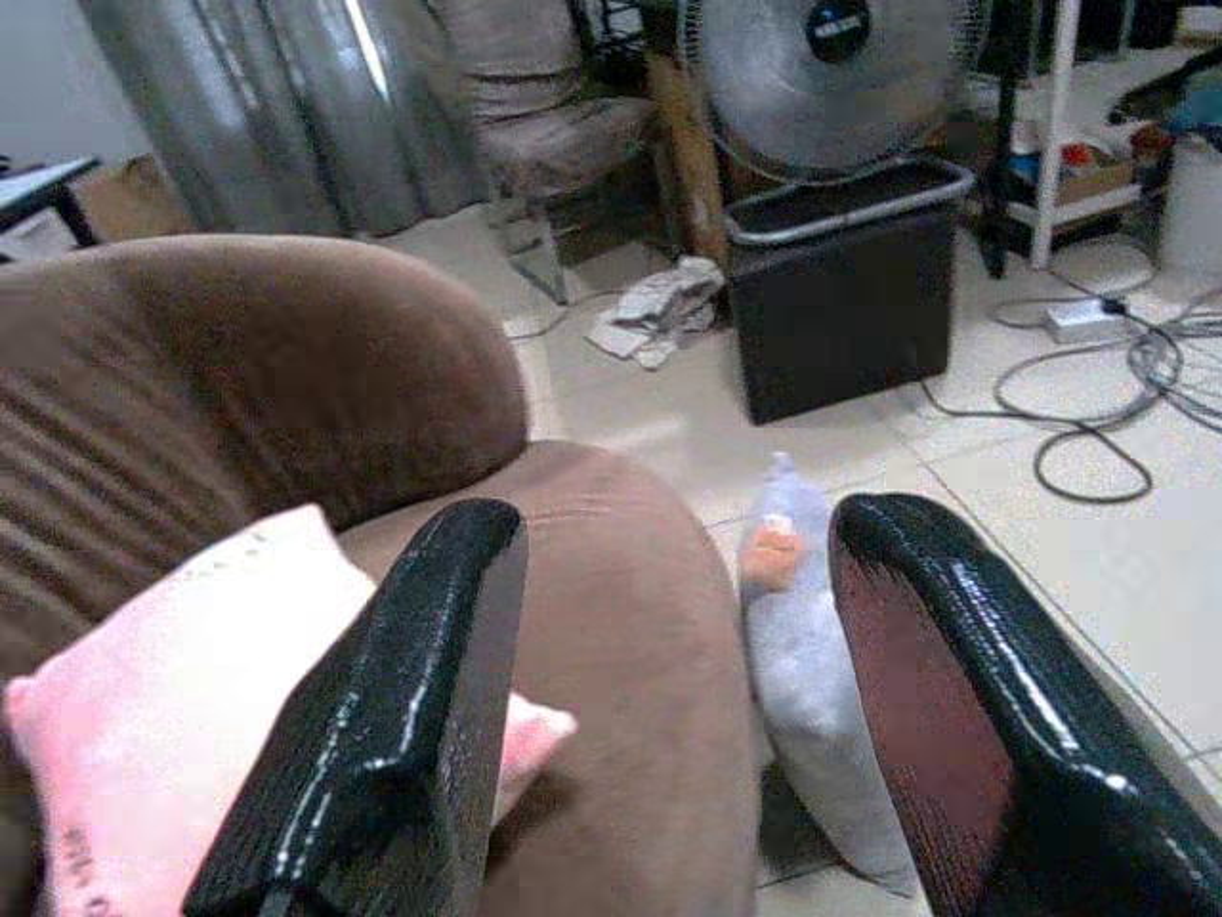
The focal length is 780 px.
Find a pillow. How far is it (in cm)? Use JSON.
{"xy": [142, 726], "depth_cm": 47.5}
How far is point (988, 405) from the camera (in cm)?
127.9
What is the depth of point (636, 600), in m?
0.622
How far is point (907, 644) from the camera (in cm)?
7.9
